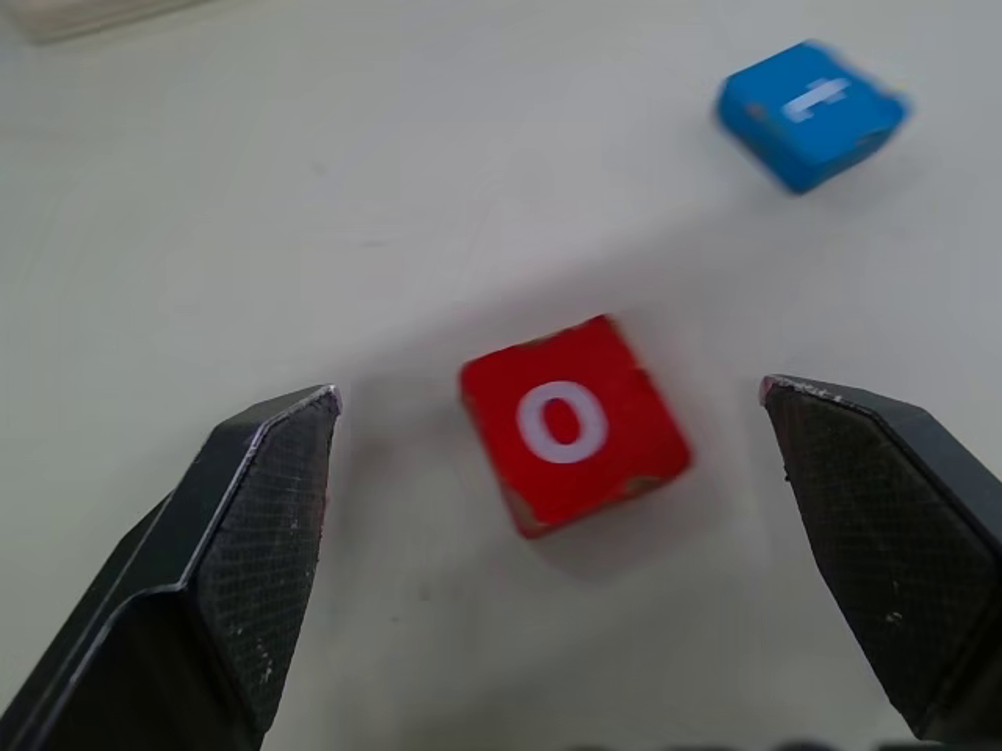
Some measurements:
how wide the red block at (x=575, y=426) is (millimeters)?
Approx. 30 mm.
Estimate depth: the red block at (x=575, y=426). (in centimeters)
Approx. 9.9 cm.
